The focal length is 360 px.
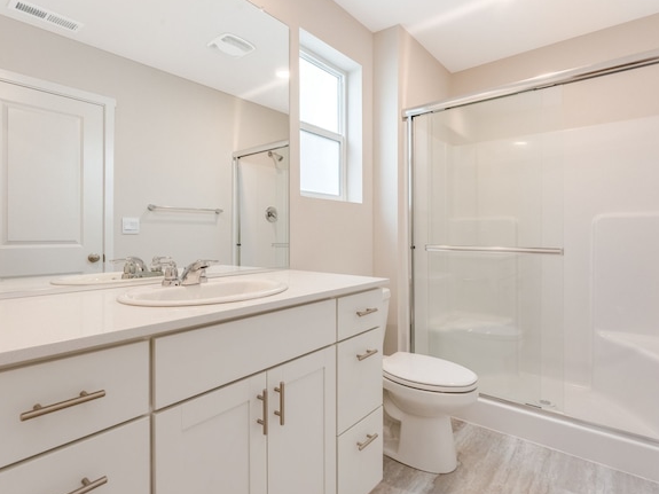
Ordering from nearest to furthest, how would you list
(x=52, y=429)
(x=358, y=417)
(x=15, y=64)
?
(x=52, y=429) < (x=15, y=64) < (x=358, y=417)

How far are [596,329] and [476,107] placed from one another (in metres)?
1.55

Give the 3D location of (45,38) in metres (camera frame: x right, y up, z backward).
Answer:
(-0.81, 0.60, -1.06)

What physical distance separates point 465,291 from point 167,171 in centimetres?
177

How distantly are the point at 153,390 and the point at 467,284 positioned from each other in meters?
1.91

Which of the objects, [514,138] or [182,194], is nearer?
[182,194]

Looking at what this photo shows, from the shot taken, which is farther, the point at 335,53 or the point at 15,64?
the point at 335,53

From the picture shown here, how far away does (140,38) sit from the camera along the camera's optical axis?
4.14 feet

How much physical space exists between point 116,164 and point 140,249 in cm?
29

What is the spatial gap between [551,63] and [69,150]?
2799mm

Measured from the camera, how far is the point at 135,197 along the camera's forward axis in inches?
49.8

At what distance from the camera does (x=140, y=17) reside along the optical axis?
1.26 m

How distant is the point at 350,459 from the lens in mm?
1247

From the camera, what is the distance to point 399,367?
1744 millimetres

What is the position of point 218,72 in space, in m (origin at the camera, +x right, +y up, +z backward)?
(-0.46, 0.72, -1.52)

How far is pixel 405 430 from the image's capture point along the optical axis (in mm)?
1702

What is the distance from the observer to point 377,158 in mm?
2322

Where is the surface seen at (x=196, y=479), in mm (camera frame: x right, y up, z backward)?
(-293, -514, -802)

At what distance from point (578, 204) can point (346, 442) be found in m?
2.11

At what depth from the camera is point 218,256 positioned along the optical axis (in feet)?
4.97

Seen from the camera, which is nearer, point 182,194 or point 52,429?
point 52,429

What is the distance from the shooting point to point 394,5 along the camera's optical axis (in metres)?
2.03

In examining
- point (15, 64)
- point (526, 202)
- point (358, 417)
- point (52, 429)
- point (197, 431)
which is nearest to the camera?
point (52, 429)
